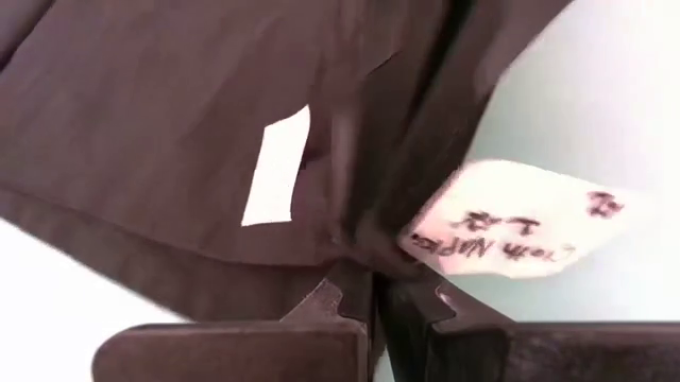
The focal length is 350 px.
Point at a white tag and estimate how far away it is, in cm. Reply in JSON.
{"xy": [284, 139], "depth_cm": 15.1}
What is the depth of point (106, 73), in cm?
16.8
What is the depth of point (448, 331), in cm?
5.3
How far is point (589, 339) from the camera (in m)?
0.035
